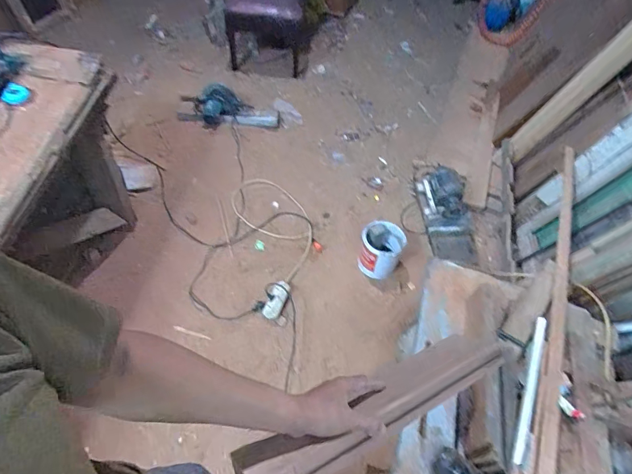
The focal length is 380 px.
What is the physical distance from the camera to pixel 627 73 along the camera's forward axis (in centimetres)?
181.0

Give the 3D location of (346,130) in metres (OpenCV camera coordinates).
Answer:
(0.194, -0.679, 2.444)

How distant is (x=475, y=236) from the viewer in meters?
1.945

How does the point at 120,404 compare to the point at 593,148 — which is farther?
the point at 593,148

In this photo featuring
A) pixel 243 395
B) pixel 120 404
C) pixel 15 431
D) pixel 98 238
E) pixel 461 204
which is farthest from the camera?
pixel 461 204

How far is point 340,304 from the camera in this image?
5.233 ft

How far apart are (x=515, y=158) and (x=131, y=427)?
226.0 cm

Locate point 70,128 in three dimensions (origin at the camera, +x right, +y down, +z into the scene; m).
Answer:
(-0.748, -0.332, 1.172)

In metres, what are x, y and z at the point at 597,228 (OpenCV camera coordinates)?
(1.174, -0.037, 1.600)

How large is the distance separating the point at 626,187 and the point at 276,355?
60.64 inches

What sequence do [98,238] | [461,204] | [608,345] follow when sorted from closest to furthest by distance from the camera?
[608,345]
[98,238]
[461,204]

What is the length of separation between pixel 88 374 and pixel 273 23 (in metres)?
2.608

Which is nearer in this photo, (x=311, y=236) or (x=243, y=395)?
(x=243, y=395)

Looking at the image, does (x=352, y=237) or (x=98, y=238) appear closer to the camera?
(x=98, y=238)

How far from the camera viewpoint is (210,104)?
219.6cm

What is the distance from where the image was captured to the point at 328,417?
1.647 feet

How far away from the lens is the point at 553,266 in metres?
1.184

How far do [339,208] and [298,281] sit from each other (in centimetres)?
51.9

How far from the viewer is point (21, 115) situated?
3.932 feet

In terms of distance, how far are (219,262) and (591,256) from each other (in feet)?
4.586

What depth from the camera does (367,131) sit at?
249.6 centimetres

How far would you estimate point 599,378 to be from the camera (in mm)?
1030

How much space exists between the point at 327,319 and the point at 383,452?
51.2cm
